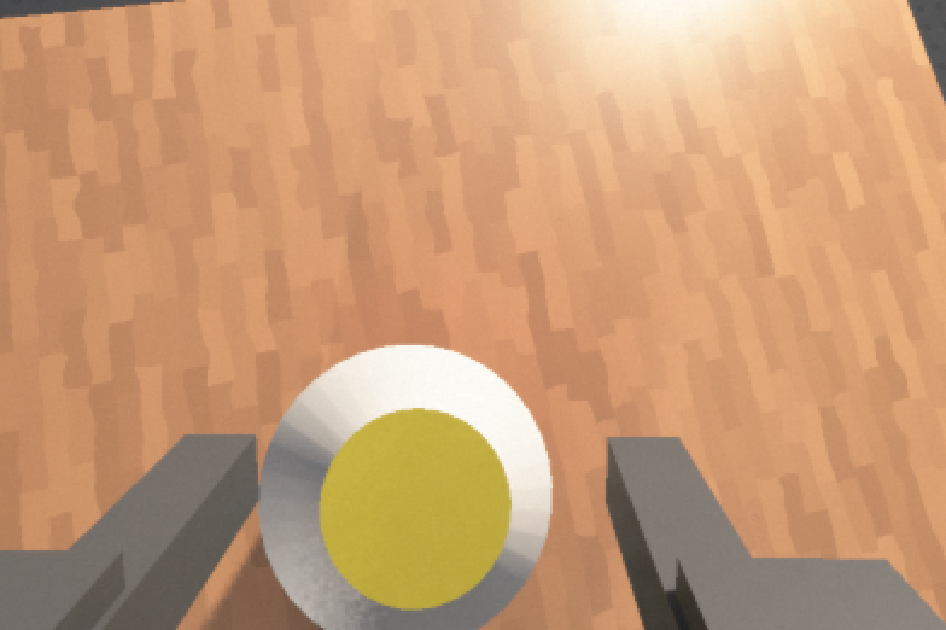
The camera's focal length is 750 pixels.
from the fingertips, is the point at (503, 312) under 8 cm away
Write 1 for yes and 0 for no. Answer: 0
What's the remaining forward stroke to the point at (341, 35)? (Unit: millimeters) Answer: Along the gripper's pointing direction, the point at (341, 35) lies ahead of the fingertips by 208 mm.
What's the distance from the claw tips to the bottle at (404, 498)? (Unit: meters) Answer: The gap from the gripper tips to the bottle at (404, 498) is around 0.007 m.
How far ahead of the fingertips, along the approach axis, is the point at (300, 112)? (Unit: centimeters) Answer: Only counting the approach direction, the point at (300, 112) is forward of the fingertip plane by 19.2 cm.
